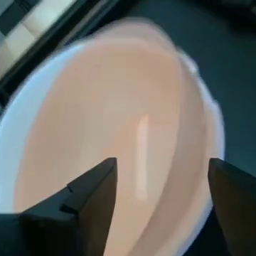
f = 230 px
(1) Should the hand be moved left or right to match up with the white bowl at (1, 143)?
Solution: left
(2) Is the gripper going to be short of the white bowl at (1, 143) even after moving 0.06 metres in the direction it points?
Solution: yes
